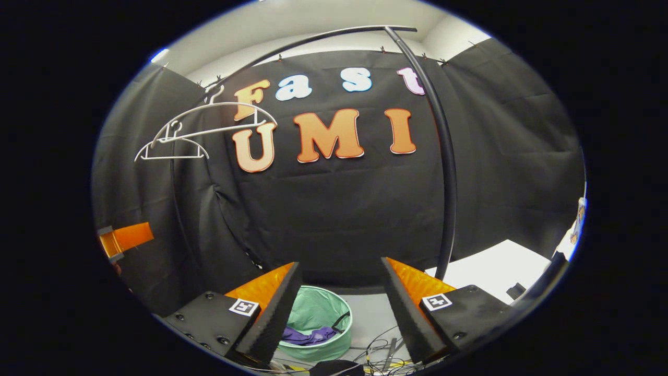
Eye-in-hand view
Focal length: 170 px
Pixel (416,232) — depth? Roughly 0.974 metres
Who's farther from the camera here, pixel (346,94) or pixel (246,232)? Pixel (246,232)
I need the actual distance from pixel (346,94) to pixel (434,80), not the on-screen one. Roughly 0.736 metres
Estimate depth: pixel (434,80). Roughly 0.812 metres
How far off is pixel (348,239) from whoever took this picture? Roughly 1.007 metres
